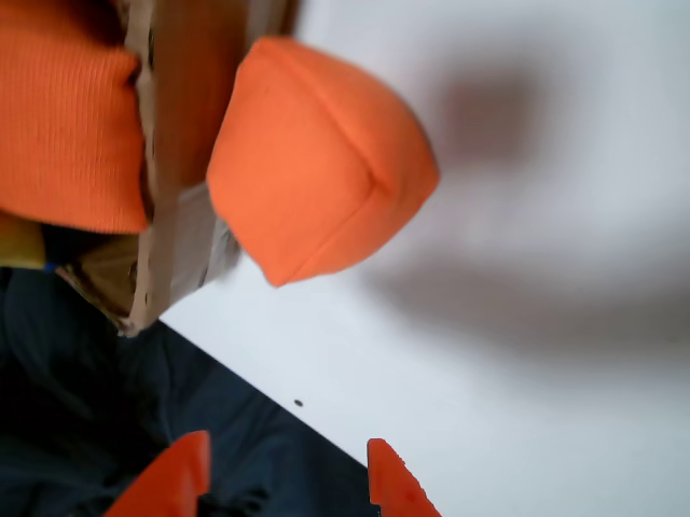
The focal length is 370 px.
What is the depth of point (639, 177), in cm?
10.0
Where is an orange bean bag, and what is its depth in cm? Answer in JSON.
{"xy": [321, 167], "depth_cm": 8.5}
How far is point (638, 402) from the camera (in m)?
0.134
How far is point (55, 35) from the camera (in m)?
0.074
